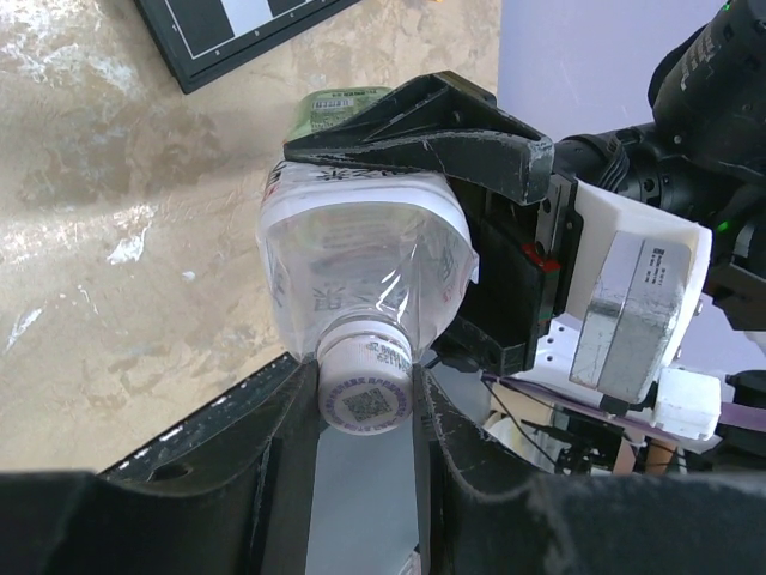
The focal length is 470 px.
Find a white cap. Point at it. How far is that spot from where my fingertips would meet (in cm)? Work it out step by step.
Where the fingertips would meet: pixel (364, 368), depth ≈ 14.8 cm
White cap: pixel (365, 356), depth ≈ 13.7 cm
Forward = object depth - fingertip depth = 13.7 - 14.8 = -1.1 cm
Right of the fingertips ≈ 0.1 cm
Down from the fingertips ≈ -0.5 cm
Straight-line distance = sqrt(forward^2 + right^2 + down^2) = sqrt((-1.1)^2 + 0.1^2 + (-0.5)^2) = 1.2 cm
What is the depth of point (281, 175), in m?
0.19
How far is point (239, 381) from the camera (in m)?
0.40
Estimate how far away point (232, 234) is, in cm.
35.5
